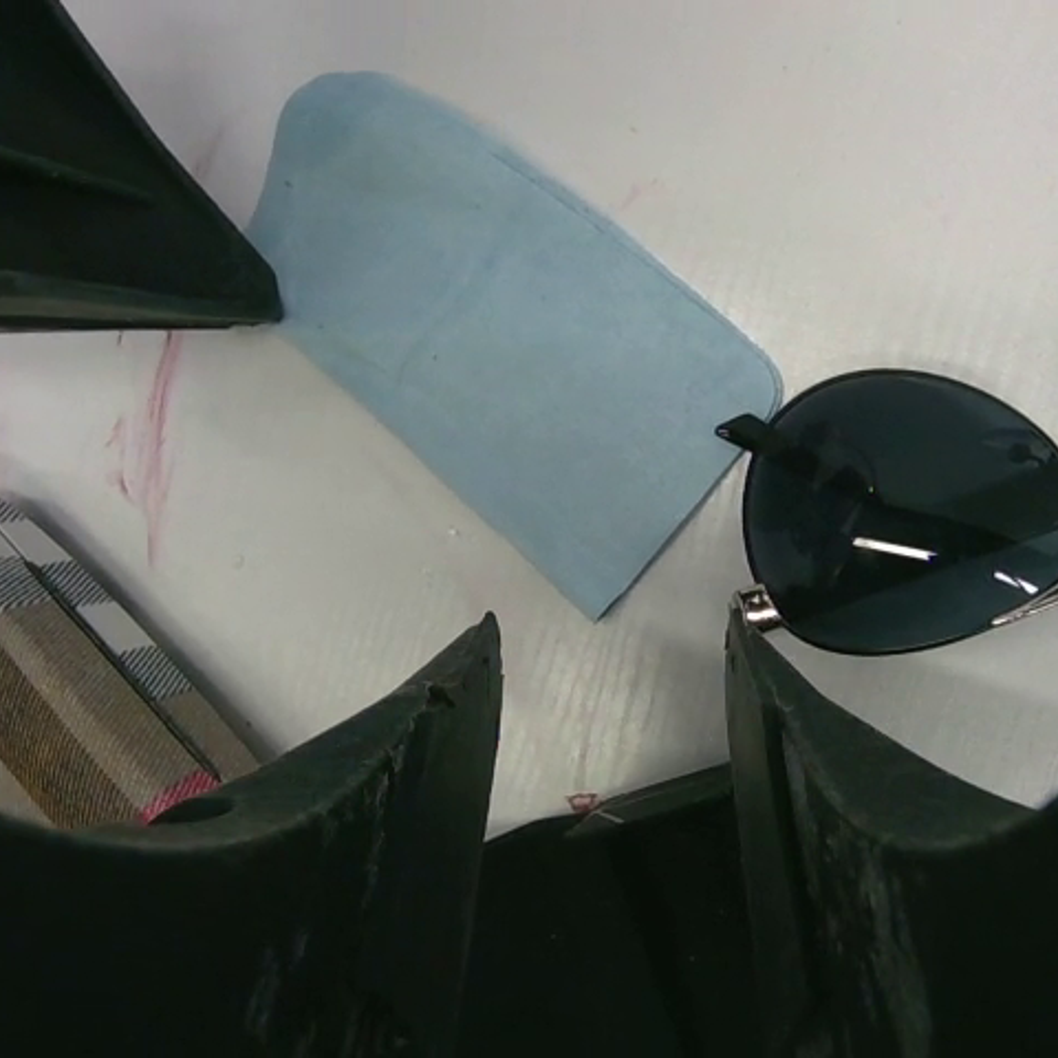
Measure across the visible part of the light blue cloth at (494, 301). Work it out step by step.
Actual span ≈ 6.9 cm
Edge pixels: (388, 423), (581, 203)
Span in the image = sqrt((581 - 388)^2 + (423 - 203)^2) = 293 px
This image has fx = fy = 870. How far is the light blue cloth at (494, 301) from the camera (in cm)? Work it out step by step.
Depth = focal length * actual span / span in the image = 870 * 6.9 / 293 = 20.5 cm
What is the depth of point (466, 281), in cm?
20.1
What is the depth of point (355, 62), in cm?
20.7
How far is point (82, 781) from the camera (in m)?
0.19
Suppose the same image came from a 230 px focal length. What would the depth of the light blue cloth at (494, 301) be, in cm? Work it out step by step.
Depth = focal length * actual span / span in the image = 230 * 6.9 / 293 = 5.4 cm
